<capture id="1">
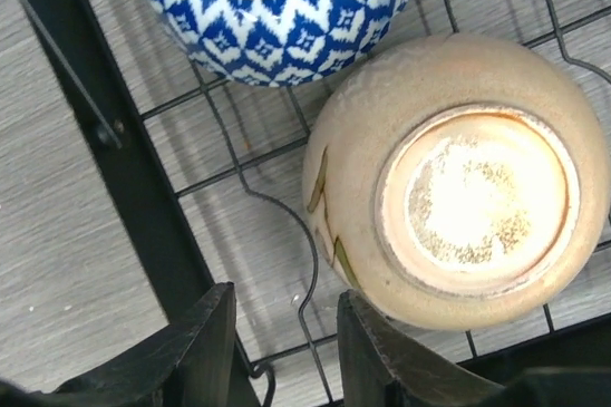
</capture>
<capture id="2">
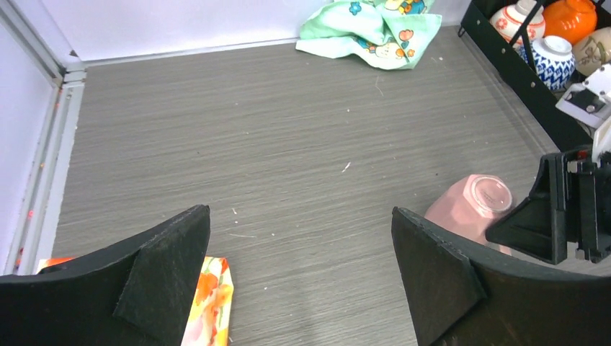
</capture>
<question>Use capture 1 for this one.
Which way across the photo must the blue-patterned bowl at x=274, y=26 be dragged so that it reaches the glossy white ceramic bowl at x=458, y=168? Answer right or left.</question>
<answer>right</answer>
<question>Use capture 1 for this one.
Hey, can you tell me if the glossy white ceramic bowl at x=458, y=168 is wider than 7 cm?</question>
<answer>yep</answer>
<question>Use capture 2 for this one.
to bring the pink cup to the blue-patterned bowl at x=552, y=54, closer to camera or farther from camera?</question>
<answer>farther</answer>
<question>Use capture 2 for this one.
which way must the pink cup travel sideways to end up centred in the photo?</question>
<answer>left</answer>
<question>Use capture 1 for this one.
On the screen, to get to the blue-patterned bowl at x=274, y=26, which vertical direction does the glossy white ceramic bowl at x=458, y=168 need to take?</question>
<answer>up</answer>
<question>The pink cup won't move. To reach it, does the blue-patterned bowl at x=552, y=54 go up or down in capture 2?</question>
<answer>down</answer>
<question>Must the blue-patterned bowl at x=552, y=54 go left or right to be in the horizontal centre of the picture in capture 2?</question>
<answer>left</answer>
